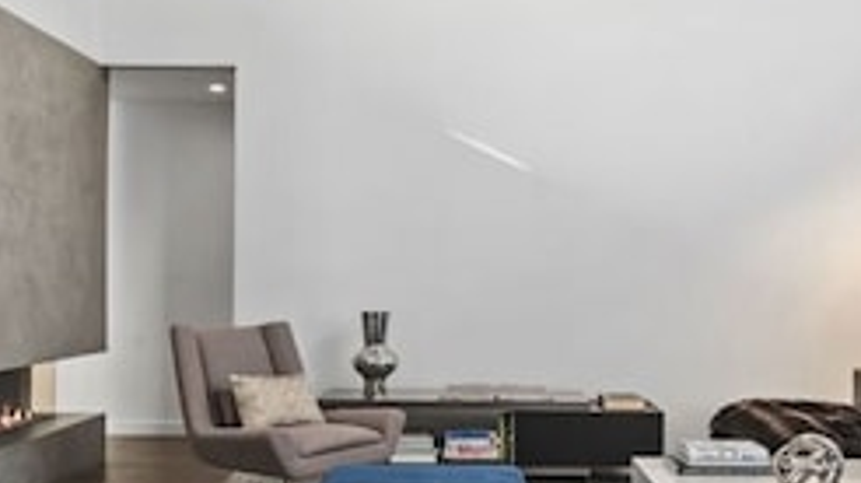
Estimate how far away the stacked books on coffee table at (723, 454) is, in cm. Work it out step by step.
Edges: (673, 455), (772, 456)
Actual size ≈ 37.6 cm
Apparent size = sqrt((772 - 673)^2 + (456 - 455)^2) = 99 px
Focal length ≈ 1130 px
Depth = focal length * actual size / apparent size = 1130 * 37.6 / 99 = 429.2 cm
